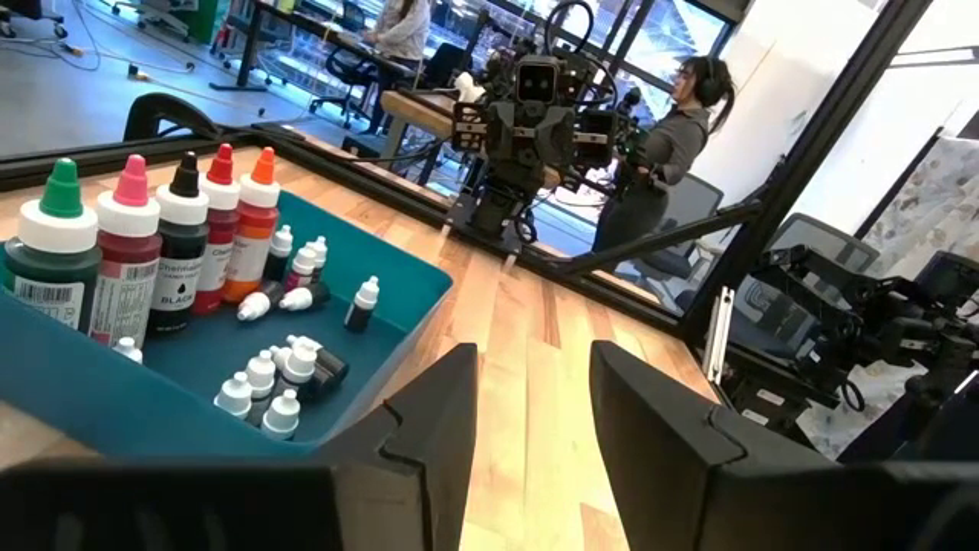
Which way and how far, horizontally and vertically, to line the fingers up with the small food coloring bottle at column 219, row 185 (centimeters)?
About 18.8 cm left and 0.4 cm up.
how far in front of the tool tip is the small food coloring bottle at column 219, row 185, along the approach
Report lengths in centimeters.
22.3 cm.
